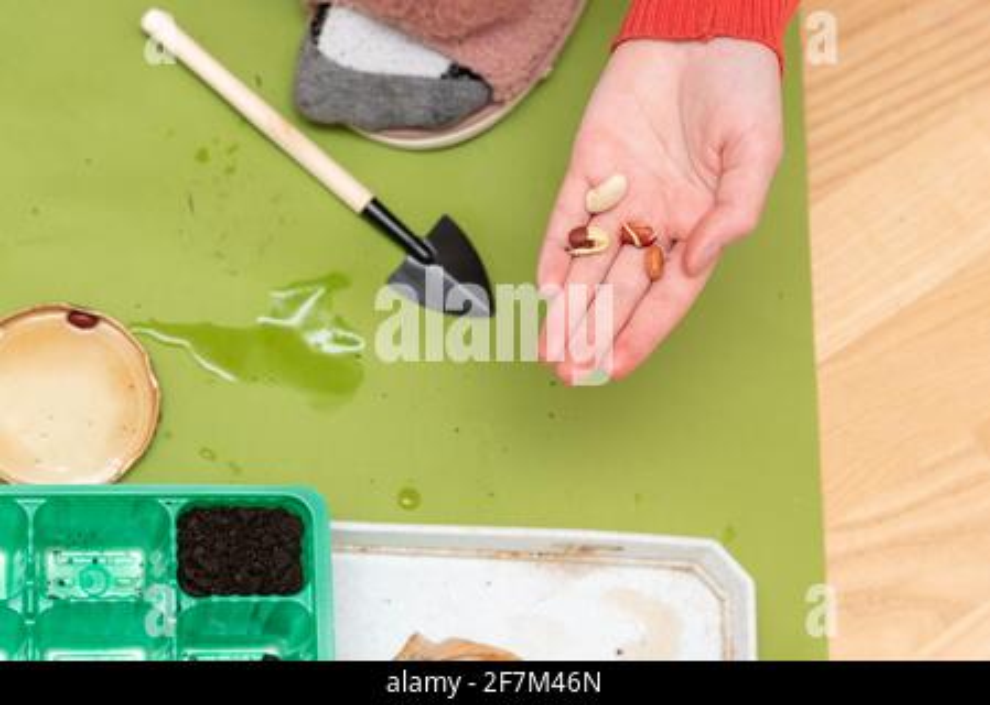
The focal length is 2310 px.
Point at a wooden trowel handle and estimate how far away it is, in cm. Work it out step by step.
Location: (256, 111)
Endpoints: (146, 14), (367, 205)
Span in the image = √((367 − 146)² + (205 − 14)²) = 292 px
True span ≈ 14.2 cm
Distance = focal length × true span / span in the image = 2310 × 14.2 / 292 = 112.3 cm
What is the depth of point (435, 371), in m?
1.11
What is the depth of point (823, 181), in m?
1.15
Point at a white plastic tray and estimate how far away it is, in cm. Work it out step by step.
Location: (541, 593)
Endpoints: (338, 580), (752, 606)
Span in the image = √((752 − 338)² + (606 − 580)²) = 415 px
True span ≈ 19.6 cm
Distance = focal length × true span / span in the image = 2310 × 19.6 / 415 = 109.1 cm
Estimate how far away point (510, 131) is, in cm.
114.1
